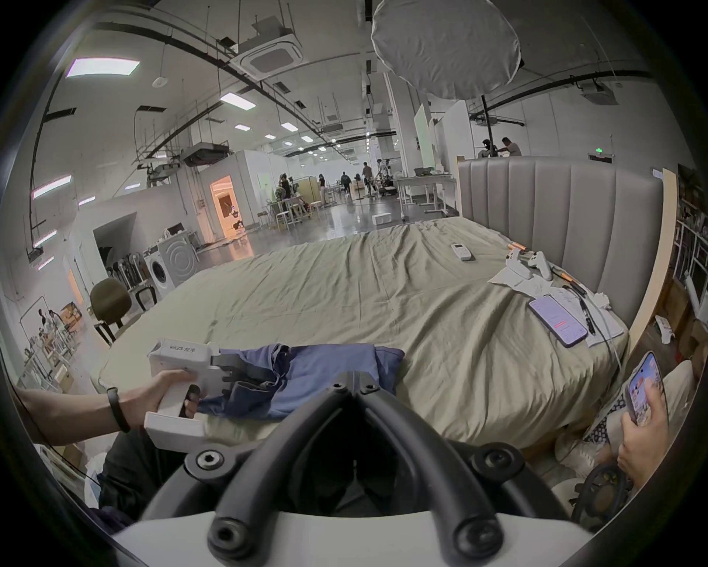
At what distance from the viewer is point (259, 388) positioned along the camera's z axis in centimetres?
30.1

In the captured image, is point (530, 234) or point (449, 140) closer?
point (530, 234)

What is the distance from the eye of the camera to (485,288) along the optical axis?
1.592 ft

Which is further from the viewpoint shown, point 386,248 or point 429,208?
point 429,208

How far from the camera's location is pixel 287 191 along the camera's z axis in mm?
6149

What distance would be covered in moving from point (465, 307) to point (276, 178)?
8.308 m

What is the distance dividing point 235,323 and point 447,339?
58.3 centimetres

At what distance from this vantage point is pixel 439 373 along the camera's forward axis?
314mm

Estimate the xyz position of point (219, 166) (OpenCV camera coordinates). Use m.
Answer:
(-4.959, -4.324, 5.881)

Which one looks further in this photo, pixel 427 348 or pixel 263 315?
pixel 263 315

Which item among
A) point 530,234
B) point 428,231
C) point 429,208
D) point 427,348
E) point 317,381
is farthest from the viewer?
point 429,208

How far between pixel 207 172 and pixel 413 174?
24.089 feet

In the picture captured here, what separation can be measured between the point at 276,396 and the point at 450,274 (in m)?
0.555

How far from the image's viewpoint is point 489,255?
64.1 centimetres

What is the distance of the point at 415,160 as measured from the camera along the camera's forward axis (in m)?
5.098

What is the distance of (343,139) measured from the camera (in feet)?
21.834

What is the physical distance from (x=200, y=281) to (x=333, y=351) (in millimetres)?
1194

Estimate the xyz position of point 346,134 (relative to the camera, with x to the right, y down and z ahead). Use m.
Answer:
(-0.277, -5.618, 6.629)

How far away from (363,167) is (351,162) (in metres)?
0.509

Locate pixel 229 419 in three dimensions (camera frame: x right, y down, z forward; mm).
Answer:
(-223, 244, 281)

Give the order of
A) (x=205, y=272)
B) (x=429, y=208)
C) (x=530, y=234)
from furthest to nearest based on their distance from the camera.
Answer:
(x=429, y=208)
(x=205, y=272)
(x=530, y=234)

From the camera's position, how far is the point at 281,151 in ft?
22.012

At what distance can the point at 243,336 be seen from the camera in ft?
1.664
